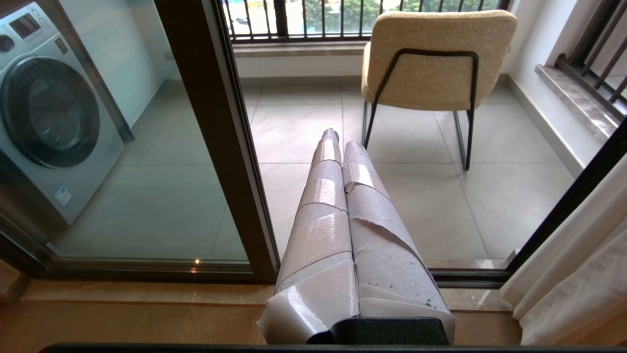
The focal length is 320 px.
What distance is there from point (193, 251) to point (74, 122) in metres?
0.54

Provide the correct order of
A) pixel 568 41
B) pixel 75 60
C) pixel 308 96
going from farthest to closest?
1. pixel 308 96
2. pixel 568 41
3. pixel 75 60

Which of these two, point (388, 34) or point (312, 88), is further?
point (312, 88)

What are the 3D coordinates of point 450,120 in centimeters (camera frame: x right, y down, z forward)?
(77.3, -34.0, 177.0)

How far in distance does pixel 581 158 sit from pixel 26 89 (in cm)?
190.4

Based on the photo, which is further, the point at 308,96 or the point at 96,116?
the point at 308,96

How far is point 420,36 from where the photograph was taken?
1.05m

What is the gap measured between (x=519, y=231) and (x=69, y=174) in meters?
1.55

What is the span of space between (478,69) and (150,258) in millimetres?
1336

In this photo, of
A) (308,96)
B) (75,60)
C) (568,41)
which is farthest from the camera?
(308,96)

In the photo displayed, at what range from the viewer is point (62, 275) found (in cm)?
118.7

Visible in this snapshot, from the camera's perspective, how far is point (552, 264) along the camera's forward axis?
0.75 metres

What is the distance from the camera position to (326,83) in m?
2.14

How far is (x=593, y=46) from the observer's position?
1.40m

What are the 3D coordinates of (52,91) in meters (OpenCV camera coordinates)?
(-0.516, -0.179, 0.630)

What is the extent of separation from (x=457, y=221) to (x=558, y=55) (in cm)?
98.9

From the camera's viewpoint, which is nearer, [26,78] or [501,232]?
[26,78]

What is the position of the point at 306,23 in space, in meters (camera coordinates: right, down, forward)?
(-0.035, -0.986, 1.979)

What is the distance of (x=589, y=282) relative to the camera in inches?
25.81

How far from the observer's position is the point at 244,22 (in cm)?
200.7

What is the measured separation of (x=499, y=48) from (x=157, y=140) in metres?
1.07

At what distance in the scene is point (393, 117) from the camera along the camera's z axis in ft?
5.97

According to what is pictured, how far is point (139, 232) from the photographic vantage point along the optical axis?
996 millimetres
